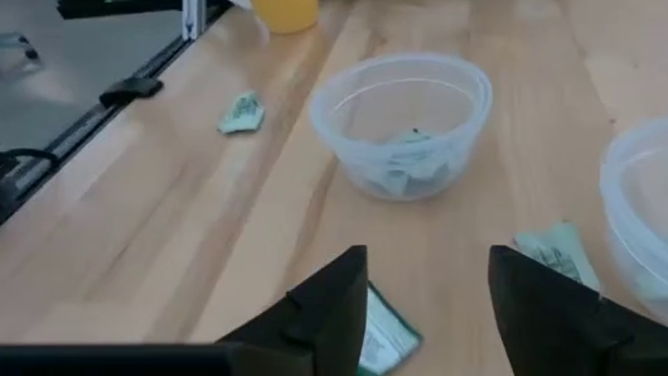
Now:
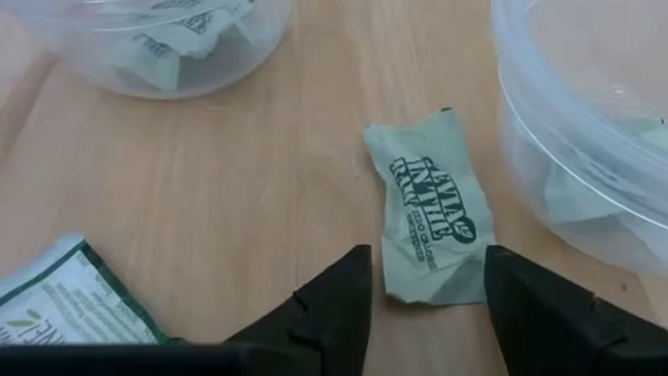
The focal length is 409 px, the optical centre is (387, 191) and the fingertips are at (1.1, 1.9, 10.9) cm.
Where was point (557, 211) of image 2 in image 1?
[645, 292]
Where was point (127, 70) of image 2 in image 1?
[377, 182]
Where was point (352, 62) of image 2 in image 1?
[507, 184]
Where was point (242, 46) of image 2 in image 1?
[445, 172]
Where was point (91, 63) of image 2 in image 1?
[358, 177]
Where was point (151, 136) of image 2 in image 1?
[389, 222]
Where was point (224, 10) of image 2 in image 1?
[443, 156]
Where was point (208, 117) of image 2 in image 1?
[421, 213]
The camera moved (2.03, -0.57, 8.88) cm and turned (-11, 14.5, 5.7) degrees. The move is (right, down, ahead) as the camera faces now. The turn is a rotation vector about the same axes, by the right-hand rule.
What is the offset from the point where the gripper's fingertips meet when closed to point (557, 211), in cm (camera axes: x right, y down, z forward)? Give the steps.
Same point in image 1: (645, 292)
Lens distortion: small, but the shift is too small to rely on once the turn is undone
Depth by eye ≈ 10.6 cm
Right of the camera = (x - centre x) × depth / focal length = (557 - 387) × 10.6 / 409 = 4.4 cm
Down from the camera = (y - centre y) × depth / focal length = (211 - 191) × 10.6 / 409 = 0.5 cm
From the fingertips = (right, down, depth) - fingertips = (4.4, 0.5, 10.6) - (1.1, 1.9, 10.9) = (3.3, -1.4, -0.3) cm
If I closed now, would that point be between the fingertips? maybe
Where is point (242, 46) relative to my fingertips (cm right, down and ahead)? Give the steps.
Same point in image 1: (445, 172)
Lens distortion: small
Without the rotation = (445, 172) rotated by (11, -14.5, -5.7) degrees = (335, 91)
Shift in x = 335 - 242 = 93 px
Pixels from centre = 335 - 387 = -52 px
Depth = (focal length × move right - pixels from centre × move ahead) / shift = (409 × 2.03 - (-52) × 8.88) / 93 = (830.27 - (-461.76)) / 93 = 1292.03 / 93 = 13.9 cm
Right of the camera = (x - centre x) × depth / focal length = (242 - 387) × 13.9 / 409 = -4.9 cm
Down from the camera = (y - centre y) × depth / focal length = (46 - 191) × 13.9 / 409 = -4.9 cm
From the fingertips = (right, down, depth) - fingertips = (-4.9, -4.9, 13.9) - (1.1, 1.9, 10.9) = (-6.0, -6.8, 3.0) cm
If I closed now, would that point be between the fingertips? no
